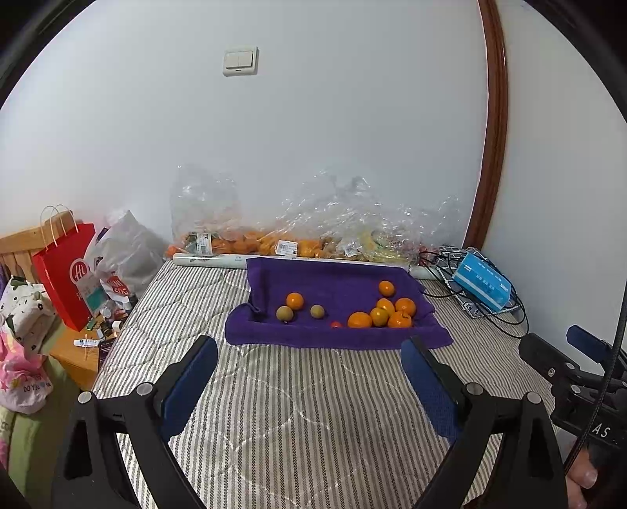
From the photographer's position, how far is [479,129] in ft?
1.770

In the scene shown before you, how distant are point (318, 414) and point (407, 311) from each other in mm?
250

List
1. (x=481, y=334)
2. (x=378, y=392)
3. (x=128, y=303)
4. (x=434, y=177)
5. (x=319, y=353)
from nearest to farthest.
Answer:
(x=378, y=392)
(x=319, y=353)
(x=481, y=334)
(x=128, y=303)
(x=434, y=177)

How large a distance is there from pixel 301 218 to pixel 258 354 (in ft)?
1.218

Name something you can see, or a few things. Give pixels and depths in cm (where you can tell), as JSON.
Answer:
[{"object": "small red fruit", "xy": [336, 324], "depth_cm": 39.2}, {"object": "blue box", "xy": [484, 286], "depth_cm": 46.2}, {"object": "purple towel", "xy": [333, 274], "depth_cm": 53.5}, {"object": "red paper bag", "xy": [67, 274]}]

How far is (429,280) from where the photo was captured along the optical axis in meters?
0.577

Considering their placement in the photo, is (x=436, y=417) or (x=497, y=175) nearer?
(x=436, y=417)

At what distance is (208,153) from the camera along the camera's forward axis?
1.782 feet

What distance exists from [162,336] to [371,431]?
1.177 ft

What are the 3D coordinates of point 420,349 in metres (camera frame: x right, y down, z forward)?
(0.049, 0.035, 0.096)

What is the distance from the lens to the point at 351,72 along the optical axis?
459mm

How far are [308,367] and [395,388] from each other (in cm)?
13.6

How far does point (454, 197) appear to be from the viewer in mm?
665

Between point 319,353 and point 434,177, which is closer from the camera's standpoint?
point 319,353

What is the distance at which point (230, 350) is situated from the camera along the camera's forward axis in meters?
0.349

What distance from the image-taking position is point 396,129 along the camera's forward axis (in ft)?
1.800

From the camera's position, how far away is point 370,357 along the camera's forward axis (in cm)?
36.2

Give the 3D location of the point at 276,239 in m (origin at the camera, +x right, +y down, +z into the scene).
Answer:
(-0.084, -0.082, 0.609)
